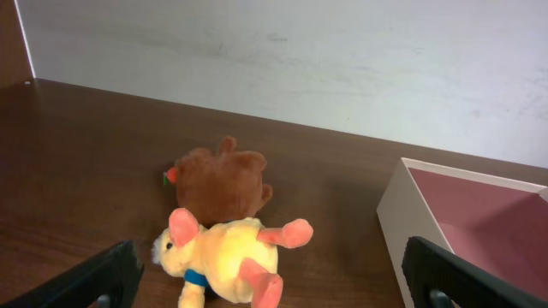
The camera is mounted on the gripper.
<question>Looking at this image, would you say the yellow plush at (223, 257) sits more than 7 centimeters from the gripper's fingertips in a direct line?</question>
<answer>Yes.</answer>
<question>Would a 10 centimeters forward shift leave the gripper's fingertips beyond the brown plush at (223, 193)?</question>
<answer>No.</answer>
<question>On screen, relative to the brown plush at (223, 193), is the yellow plush at (223, 257) up or down?</question>
<answer>down</answer>
<question>Are the parallel jaws to the right of the brown plush at (223, 193)?</question>
<answer>Yes.</answer>
